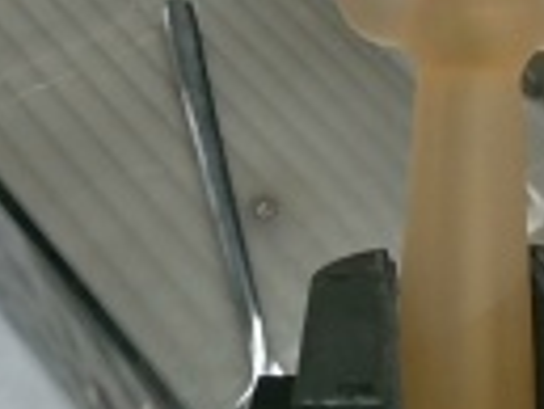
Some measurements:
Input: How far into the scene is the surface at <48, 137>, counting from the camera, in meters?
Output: It's roughly 0.28 m from the lens.
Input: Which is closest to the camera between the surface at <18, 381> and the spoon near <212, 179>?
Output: That would be the surface at <18, 381>.
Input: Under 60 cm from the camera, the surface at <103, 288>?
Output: Yes.
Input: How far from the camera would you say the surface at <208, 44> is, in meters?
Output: I'd say 0.31 m.
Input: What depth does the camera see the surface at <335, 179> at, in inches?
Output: The camera is 11 in from the surface at <335, 179>.
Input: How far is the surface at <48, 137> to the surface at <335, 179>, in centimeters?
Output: It comes to 8 cm.
